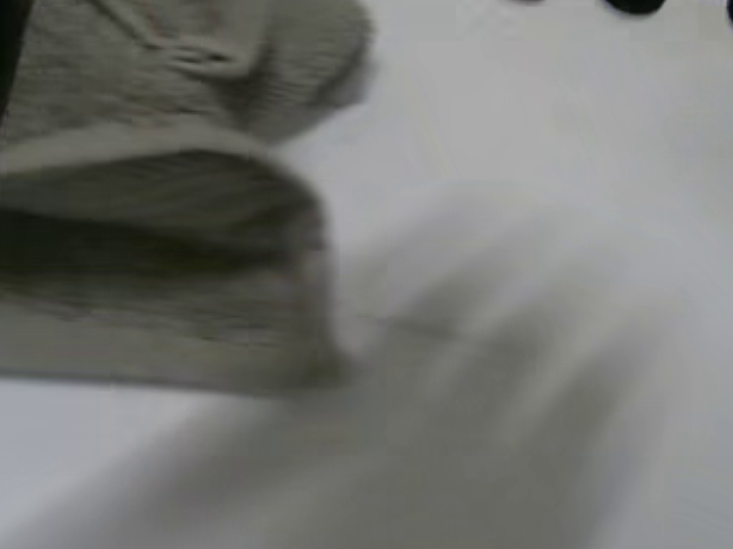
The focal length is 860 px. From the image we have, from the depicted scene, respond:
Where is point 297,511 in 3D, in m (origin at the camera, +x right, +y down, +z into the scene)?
(-0.015, 0.053, 0.189)

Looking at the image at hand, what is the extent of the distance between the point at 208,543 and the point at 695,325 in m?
0.179

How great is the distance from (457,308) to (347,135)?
8.6 cm

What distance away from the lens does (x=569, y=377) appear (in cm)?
24.5

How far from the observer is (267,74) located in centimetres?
29.6

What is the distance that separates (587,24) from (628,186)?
0.151 m

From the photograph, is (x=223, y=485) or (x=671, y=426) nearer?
(x=223, y=485)

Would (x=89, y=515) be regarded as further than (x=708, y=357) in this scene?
No

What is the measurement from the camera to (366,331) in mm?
236

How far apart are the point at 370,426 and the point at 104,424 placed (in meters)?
0.063

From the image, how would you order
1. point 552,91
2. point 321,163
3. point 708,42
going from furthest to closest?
point 708,42 > point 552,91 > point 321,163

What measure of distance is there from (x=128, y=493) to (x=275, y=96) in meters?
0.161

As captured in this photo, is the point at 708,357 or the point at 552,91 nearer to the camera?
the point at 708,357

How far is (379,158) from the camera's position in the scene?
300 millimetres

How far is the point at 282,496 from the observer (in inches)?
7.52

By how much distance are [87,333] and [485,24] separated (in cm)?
27.6

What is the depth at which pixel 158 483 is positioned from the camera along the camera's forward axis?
0.608ft

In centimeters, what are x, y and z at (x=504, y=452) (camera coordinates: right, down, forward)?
(3.5, 4.6, 21.8)

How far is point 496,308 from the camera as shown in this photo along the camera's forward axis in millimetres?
259

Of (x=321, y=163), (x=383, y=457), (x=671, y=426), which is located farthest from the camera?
(x=321, y=163)

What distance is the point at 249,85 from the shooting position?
0.286 metres

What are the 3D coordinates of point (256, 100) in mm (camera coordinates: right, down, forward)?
(-37, -59, 291)

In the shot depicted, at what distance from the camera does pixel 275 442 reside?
20.1 cm
